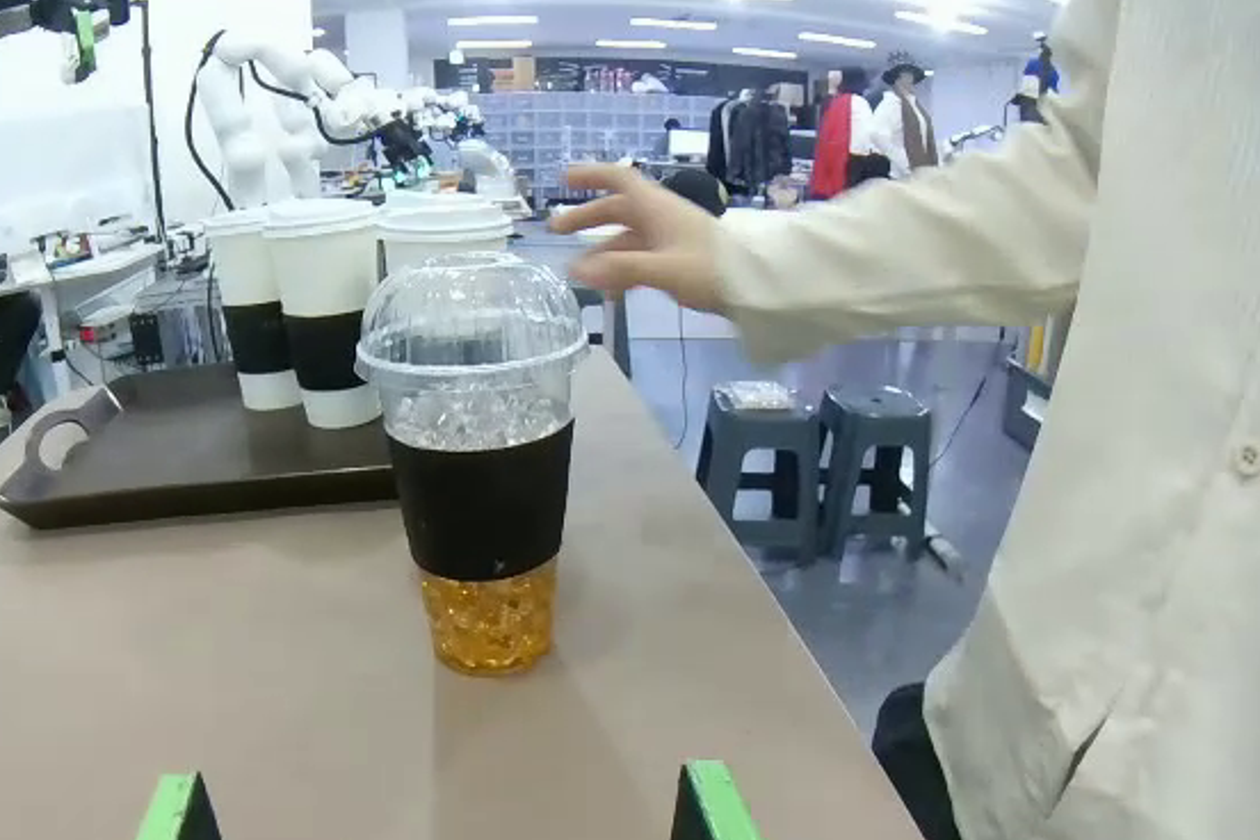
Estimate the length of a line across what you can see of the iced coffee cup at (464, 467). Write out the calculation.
True span ~ 7.1 cm
Endpoints: (397, 486), (571, 439)
Apparent span = sqrt((571 - 397)**2 + (486 - 439)**2) = 180 px
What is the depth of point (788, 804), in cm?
28.8
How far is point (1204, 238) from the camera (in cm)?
21.5
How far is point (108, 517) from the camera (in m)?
0.508
